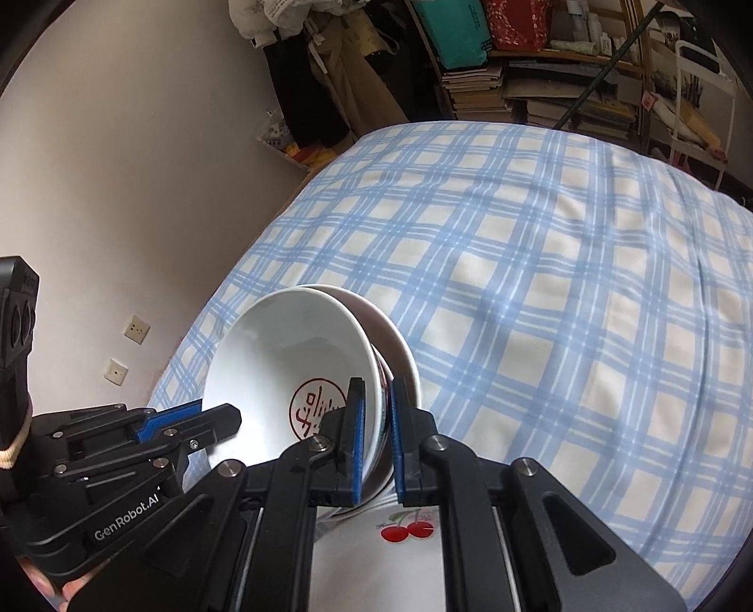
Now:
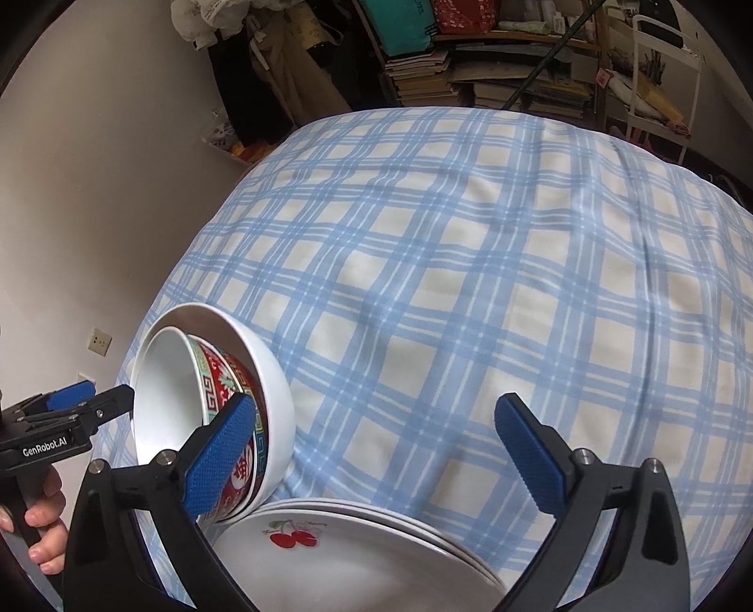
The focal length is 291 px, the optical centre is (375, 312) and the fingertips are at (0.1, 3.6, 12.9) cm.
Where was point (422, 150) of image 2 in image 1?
[511, 165]
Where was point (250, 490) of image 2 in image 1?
[370, 481]
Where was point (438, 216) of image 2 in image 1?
[537, 227]
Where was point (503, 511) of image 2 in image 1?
[601, 487]
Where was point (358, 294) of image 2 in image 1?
[475, 292]
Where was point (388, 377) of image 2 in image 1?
[507, 369]
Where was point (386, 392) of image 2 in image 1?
[506, 382]
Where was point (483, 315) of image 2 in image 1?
[588, 315]
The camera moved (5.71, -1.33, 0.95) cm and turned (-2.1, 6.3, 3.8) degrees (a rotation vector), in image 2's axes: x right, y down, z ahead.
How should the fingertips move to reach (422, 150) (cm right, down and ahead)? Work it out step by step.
In image 1: (511, 165)
Lens distortion: too large to triangulate
Depth by eye ≈ 24.9 cm
Right of the camera ≈ 4.6 cm
Down from the camera ≈ -15.7 cm
Offset = (right, down, depth) − fingertips = (4.6, -15.7, 24.9) − (0.1, 3.6, 12.9) = (4.5, -19.3, 12.0) cm
Between the fingers? no
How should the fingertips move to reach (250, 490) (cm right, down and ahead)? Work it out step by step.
In image 1: (370, 481)
Lens distortion: too large to triangulate
Depth by eye ≈ 11.9 cm
Right of the camera ≈ -6.5 cm
Down from the camera ≈ 9.2 cm
Offset = (right, down, depth) − fingertips = (-6.5, 9.2, 11.9) − (0.1, 3.6, 12.9) = (-6.6, 5.6, -1.0) cm
Between the fingers? no
